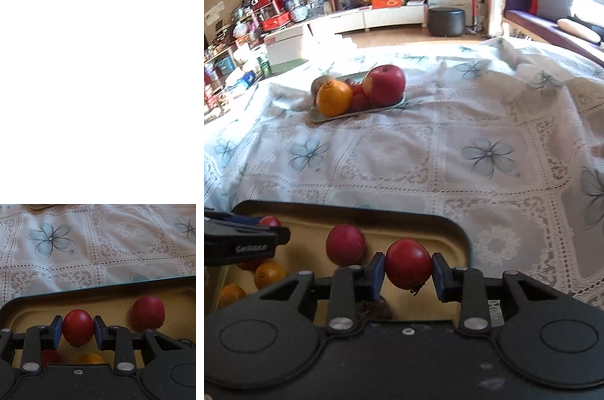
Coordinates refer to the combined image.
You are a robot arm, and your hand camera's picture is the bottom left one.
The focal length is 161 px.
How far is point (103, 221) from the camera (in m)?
0.265
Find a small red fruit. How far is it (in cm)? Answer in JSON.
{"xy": [77, 326], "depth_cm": 13.3}
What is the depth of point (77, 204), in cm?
30.0
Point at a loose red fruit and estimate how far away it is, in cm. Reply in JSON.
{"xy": [148, 312], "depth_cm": 16.4}
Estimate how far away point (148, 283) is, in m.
0.184
